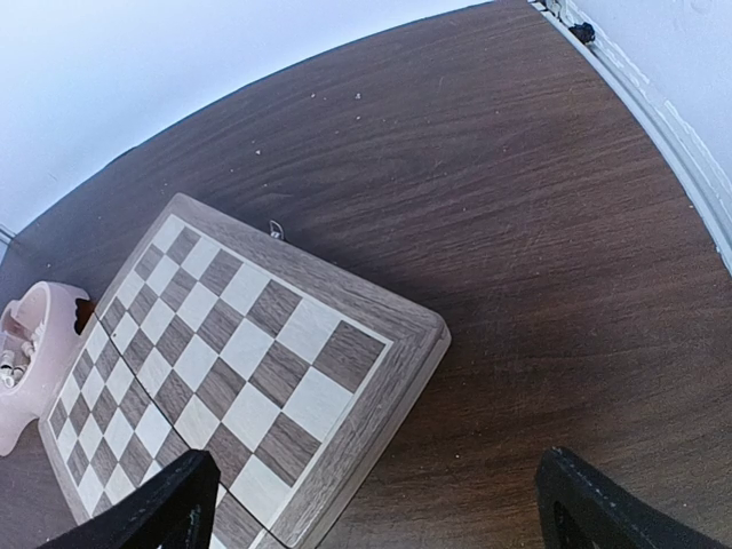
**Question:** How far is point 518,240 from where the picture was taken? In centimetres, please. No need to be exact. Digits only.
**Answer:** 22

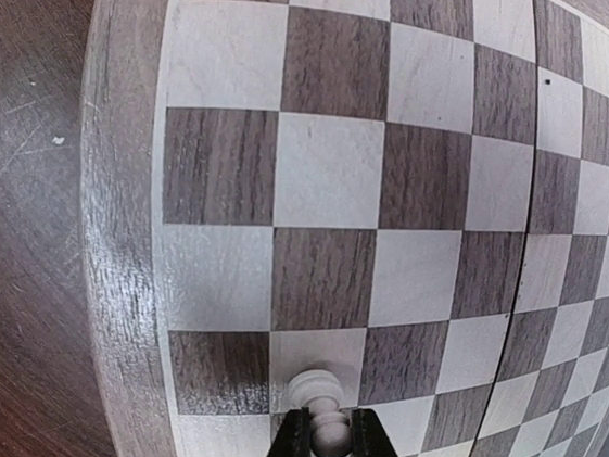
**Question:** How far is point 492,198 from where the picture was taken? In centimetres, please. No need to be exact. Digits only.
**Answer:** 11

